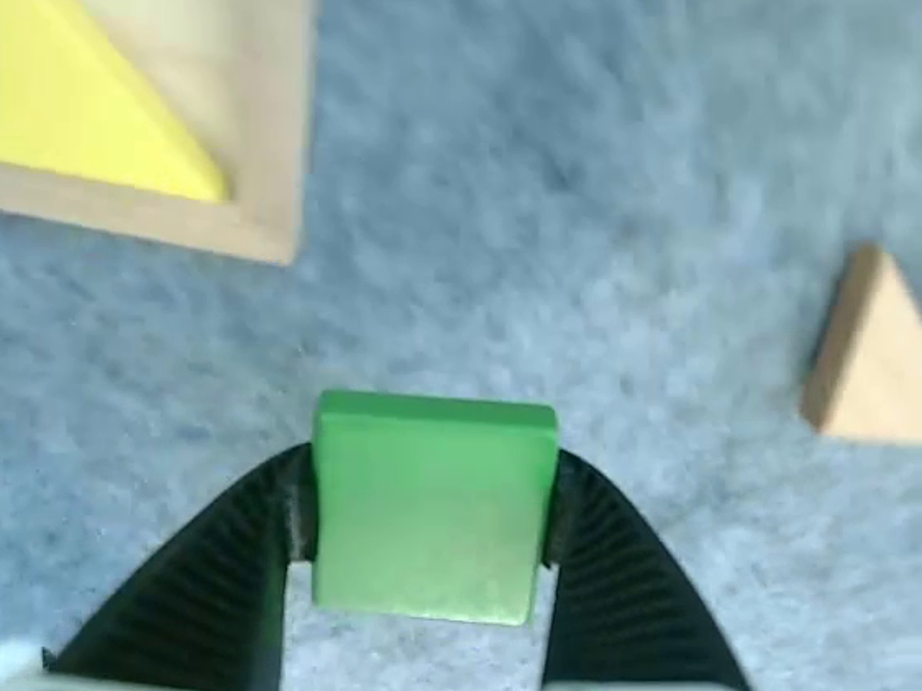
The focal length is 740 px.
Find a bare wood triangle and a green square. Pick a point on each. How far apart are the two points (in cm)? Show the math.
Bare wood triangle: at (868, 353), depth ≈ 13.0 cm
Green square: at (433, 463), depth ≈ 11.0 cm
Difference in the image plane ≈ 7.8 cm
Depth difference = 13.0 − 11.0 = 2.0 cm
Distance = √(difference in the image plane² + depth difference²) = √(7.8² + 2.0²) = 8.1 cm
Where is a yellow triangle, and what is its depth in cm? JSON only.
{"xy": [22, 71], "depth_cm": 12.2}
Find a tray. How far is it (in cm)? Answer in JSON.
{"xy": [279, 86], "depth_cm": 11.9}
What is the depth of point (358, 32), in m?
0.120
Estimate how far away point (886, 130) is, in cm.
11.8
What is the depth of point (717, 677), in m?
0.078
